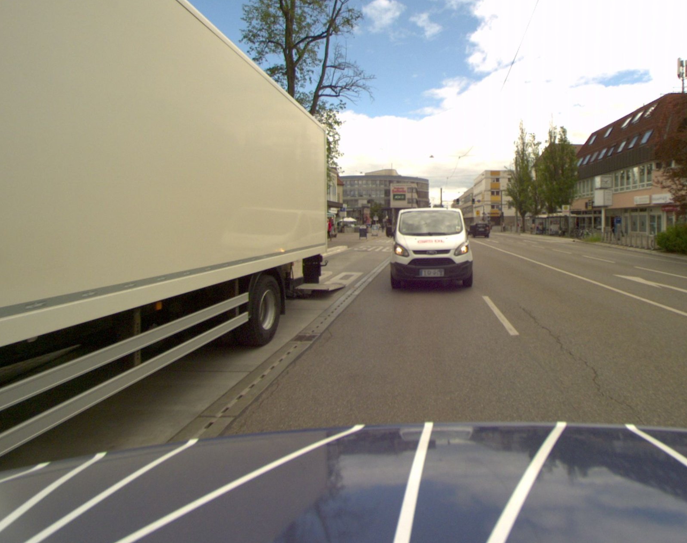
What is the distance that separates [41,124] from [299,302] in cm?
615

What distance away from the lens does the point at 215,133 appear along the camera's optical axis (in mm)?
4076

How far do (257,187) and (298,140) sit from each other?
5.80 ft

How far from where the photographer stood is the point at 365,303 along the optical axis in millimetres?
8555

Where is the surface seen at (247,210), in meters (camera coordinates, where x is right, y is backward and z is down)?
(-1.03, -4.79, -0.72)

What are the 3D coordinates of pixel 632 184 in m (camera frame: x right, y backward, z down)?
(28.38, -33.06, -8.35)

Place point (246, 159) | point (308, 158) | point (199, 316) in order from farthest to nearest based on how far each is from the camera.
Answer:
point (308, 158)
point (199, 316)
point (246, 159)

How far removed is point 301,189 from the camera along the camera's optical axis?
655 centimetres

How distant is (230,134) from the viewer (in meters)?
4.36

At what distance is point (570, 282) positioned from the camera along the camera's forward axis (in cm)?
958

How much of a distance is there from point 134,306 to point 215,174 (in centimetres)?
149

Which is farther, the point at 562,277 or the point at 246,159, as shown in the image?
the point at 562,277

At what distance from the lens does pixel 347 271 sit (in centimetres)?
1405

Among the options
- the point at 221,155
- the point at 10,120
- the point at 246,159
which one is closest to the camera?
the point at 10,120

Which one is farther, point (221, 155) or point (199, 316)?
point (199, 316)

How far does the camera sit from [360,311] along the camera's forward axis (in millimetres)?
7935

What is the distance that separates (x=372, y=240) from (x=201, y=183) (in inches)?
1185

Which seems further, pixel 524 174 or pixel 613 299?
pixel 524 174

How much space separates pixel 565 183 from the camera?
37.3m

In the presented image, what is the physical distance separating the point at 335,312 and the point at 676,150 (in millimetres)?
16221

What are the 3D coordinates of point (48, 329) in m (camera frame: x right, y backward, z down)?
(-1.54, -2.59, 0.29)

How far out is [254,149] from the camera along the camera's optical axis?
193 inches

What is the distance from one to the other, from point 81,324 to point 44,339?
0.29 meters
